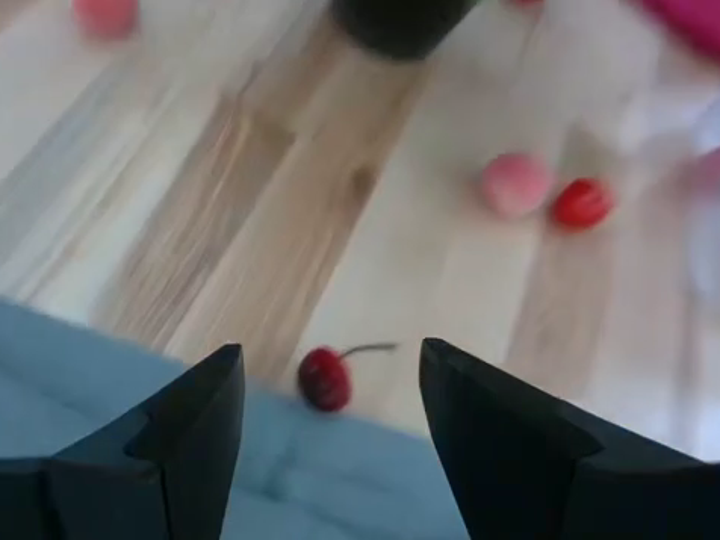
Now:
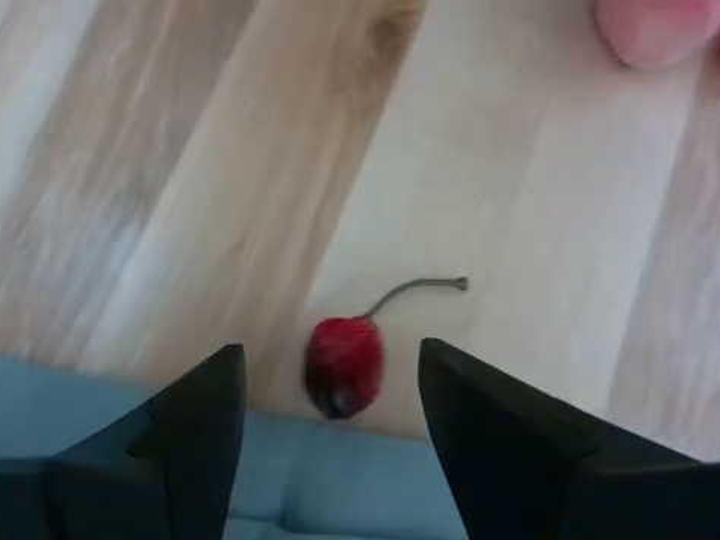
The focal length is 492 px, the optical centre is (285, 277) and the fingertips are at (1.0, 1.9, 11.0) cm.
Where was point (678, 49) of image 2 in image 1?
[522, 207]
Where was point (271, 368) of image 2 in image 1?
[276, 377]
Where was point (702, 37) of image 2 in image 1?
[537, 202]
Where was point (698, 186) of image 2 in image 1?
[541, 293]
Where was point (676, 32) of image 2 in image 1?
[520, 197]
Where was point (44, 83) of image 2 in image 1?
[160, 183]
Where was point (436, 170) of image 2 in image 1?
[386, 267]
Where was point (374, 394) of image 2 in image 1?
[345, 402]
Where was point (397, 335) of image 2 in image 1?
[357, 373]
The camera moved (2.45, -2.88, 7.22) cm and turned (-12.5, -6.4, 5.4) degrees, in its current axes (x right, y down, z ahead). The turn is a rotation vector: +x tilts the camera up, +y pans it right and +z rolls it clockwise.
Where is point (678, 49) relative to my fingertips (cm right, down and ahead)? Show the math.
Match in image 1: (522, 207)
Lens distortion: small
Corrected for the turn = (522, 207) rotated by (12.5, 6.4, -5.4) degrees = (598, 55)
Parallax in x = 598 - 678 = -80 px
Pixels from centre = 598 - 285 = 313 px
Depth = (focal length · move right - pixels from centre · move ahead) / parallax = (492 · 2.45 - 313 · 7.22) / (-80) = (1205.4 - 2259.86) / (-80) = -1054.46 / (-80) = 13.2 cm
Right of the camera ≈ 10.7 cm
Down from the camera ≈ -6.2 cm
From the fingertips = (right, down, depth) - fingertips = (10.7, -6.2, 13.2) - (1.0, 1.9, 11.0) = (9.7, -8.1, 2.2) cm
Between the fingers? no
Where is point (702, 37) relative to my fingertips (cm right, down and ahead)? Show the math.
Match in image 1: (537, 202)
Lens distortion: small
Corrected for the turn = (537, 202) rotated by (12.5, 6.4, -5.4) degrees = (617, 46)
Parallax in x = 617 - 702 = -85 px
Pixels from centre = 617 - 285 = 332 px
Depth = (focal length · move right - pixels from centre · move ahead) / parallax = (492 · 2.45 - 332 · 7.22) / (-85) = (1205.4 - 2397.04) / (-85) = -1191.64 / (-85) = 14.0 cm
Right of the camera ≈ 12.0 cm
Down from the camera ≈ -6.9 cm
From the fingertips = (right, down, depth) - fingertips = (12.0, -6.9, 14.0) - (1.0, 1.9, 11.0) = (11.0, -8.8, 3.0) cm
Between the fingers? no
